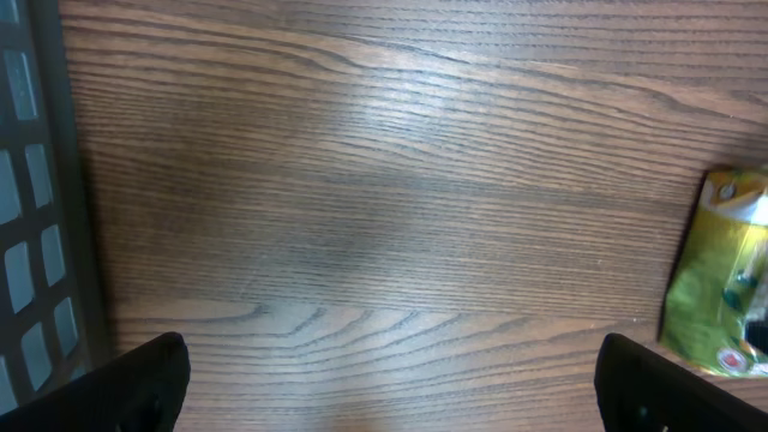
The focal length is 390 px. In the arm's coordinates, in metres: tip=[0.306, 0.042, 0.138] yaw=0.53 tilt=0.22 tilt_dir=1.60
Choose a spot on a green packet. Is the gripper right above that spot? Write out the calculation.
Green packet: at (715, 304)
Where the gripper would land: (359, 208)
Gap right in the picture ≈ 0.235 m
Gap up in the picture ≈ -0.064 m
Picture right, in the arm's axes = (cos(yaw), sin(yaw)) = (cos(0.53), sin(0.53)) = (0.863, 0.506)
Picture up, in the arm's axes = (-sin(yaw), cos(yaw)) = (-0.506, 0.863)
Move = gap right · picture right + gap up · picture up = 0.235 · (0.863, 0.506) + (-0.064) · (-0.506, 0.863) = (0.235, 0.064) m
Target = tip + move = (0.306, 0.042) + (0.235, 0.064) = (0.541, 0.106) m
Distance to move = √(0.235² + 0.064²) = 0.244 m
Lined up (within 0.02 m)? 0.244 ≥ 0.02, so no
